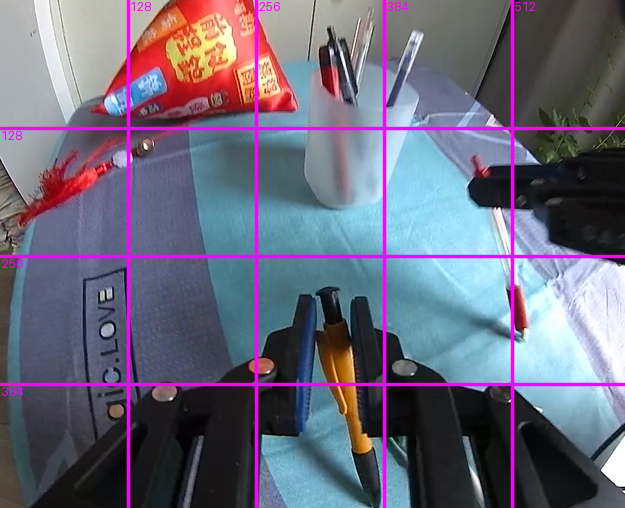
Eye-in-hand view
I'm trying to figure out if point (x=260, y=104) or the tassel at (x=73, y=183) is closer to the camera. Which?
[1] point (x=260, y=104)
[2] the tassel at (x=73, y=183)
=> [2] the tassel at (x=73, y=183)
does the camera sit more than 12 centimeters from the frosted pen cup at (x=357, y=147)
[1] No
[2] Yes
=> [2] Yes
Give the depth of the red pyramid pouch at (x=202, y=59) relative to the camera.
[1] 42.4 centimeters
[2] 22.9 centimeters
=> [2] 22.9 centimeters
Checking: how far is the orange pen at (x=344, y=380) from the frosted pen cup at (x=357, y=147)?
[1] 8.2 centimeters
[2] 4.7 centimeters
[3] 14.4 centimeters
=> [3] 14.4 centimeters
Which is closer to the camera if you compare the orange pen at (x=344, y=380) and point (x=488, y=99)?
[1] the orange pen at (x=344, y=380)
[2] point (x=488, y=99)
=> [1] the orange pen at (x=344, y=380)
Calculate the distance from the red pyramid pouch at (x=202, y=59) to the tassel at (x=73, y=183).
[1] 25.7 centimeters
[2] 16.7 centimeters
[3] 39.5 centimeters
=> [2] 16.7 centimeters
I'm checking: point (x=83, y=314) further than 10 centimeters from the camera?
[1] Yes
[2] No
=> [1] Yes
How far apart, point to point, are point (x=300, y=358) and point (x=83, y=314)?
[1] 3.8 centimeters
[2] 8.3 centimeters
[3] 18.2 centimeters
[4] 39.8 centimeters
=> [3] 18.2 centimeters
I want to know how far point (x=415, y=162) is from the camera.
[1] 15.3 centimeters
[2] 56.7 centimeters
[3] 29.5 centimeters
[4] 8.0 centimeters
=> [3] 29.5 centimeters
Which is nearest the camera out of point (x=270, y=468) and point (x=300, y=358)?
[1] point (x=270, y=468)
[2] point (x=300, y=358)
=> [2] point (x=300, y=358)
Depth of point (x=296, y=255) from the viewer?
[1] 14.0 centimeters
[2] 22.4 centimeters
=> [2] 22.4 centimeters
